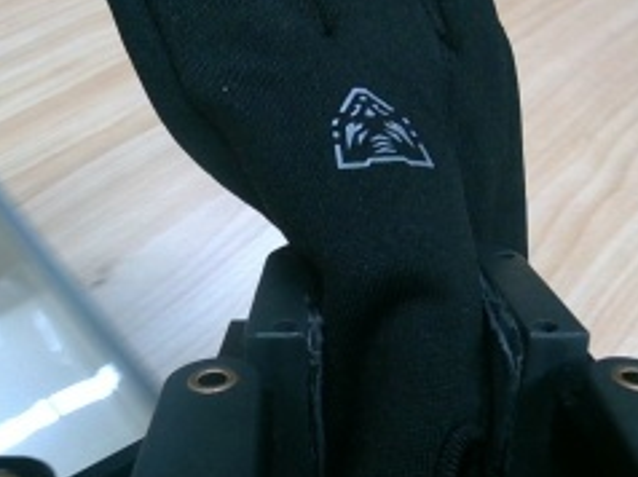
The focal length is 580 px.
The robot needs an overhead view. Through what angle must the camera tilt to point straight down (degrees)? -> 32°.
